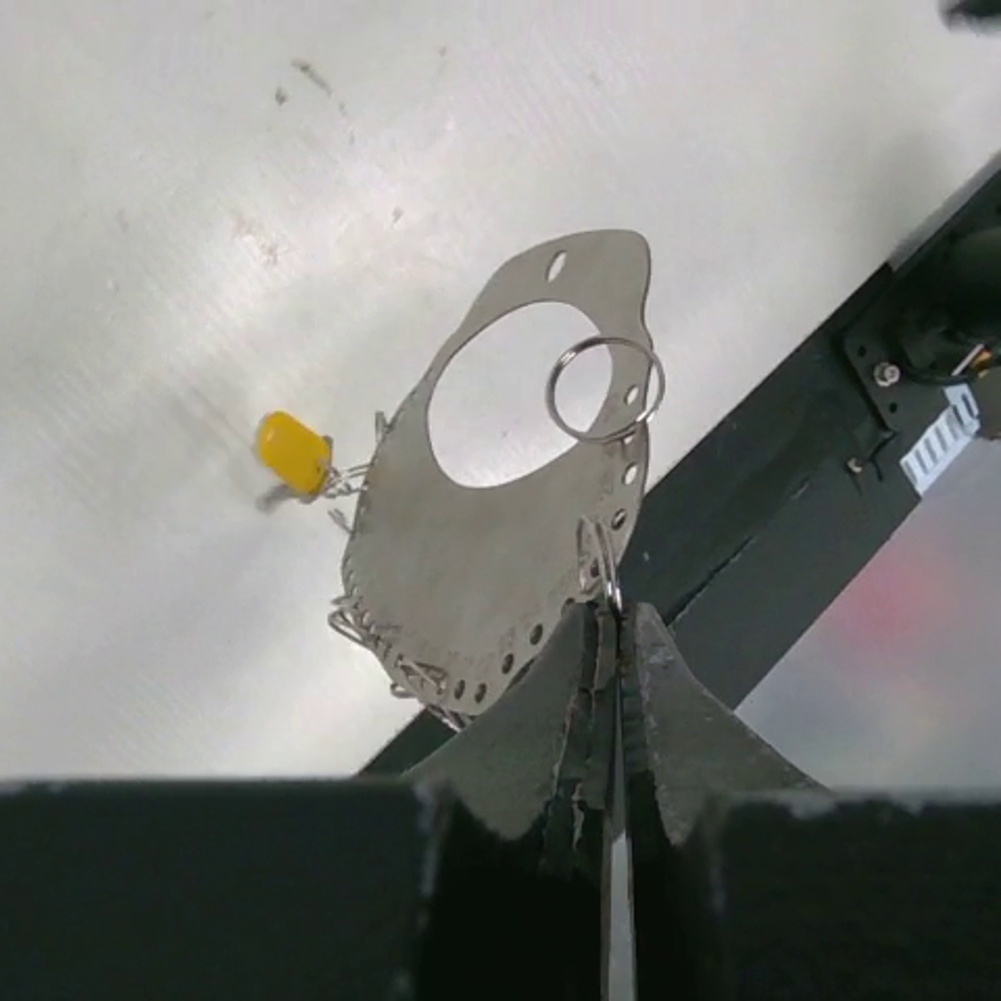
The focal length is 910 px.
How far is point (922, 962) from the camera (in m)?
0.030
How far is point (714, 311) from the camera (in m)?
0.462
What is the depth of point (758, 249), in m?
0.469
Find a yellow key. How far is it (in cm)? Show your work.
Location: (295, 449)
Edges: (257, 432), (327, 474)
Apparent size = √((327 - 257)² + (474 - 432)²) = 82 px
Real size ≈ 3.1 cm
Depth = focal length × real size / apparent size = 910 × 3.1 / 82 = 34.4 cm
